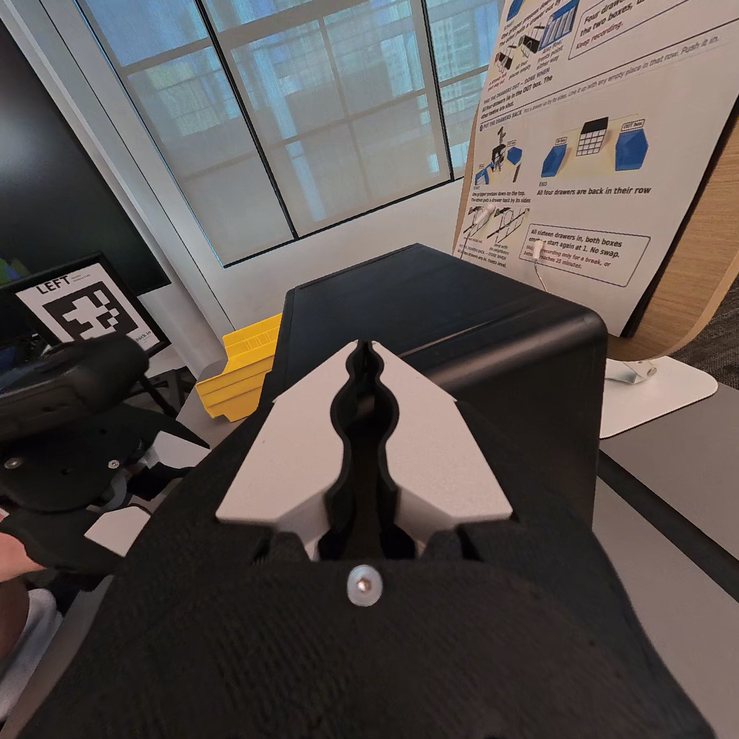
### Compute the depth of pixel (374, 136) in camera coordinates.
2.62 metres.

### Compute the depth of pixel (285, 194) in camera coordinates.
2.66 metres.

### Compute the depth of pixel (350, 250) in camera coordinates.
2.91 metres.

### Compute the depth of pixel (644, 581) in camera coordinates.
0.22 metres.

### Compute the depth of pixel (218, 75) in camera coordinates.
2.26 metres.

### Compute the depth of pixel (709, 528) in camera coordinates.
0.23 metres.

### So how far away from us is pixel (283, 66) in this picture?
2.31 metres.

